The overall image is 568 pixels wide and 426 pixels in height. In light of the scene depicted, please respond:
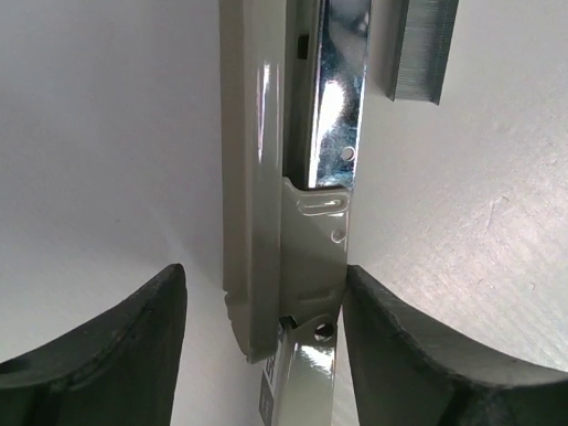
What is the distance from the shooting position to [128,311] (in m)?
0.101

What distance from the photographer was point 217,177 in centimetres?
14.4

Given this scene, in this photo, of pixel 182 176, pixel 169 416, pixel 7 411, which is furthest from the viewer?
pixel 182 176

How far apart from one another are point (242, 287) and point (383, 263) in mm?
51

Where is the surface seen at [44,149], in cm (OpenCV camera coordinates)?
(-7.3, -1.9, 14.3)

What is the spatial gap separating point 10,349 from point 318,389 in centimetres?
11.4

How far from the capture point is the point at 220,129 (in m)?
0.140

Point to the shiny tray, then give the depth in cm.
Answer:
[339, 63], 10.8 cm

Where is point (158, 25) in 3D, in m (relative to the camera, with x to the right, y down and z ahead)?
(-0.035, -0.051, 0.130)

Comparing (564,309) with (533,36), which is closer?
(533,36)

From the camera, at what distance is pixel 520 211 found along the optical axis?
5.73 inches

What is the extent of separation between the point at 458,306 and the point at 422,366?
9.2 cm

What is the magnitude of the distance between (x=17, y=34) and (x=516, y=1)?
0.448 ft

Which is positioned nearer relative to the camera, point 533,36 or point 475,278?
point 533,36

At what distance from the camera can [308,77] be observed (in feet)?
0.356

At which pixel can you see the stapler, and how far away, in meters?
[256,118], 0.107 meters

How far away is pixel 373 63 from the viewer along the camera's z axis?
132 mm

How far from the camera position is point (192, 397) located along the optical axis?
6.82 inches

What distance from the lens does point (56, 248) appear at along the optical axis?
0.154m
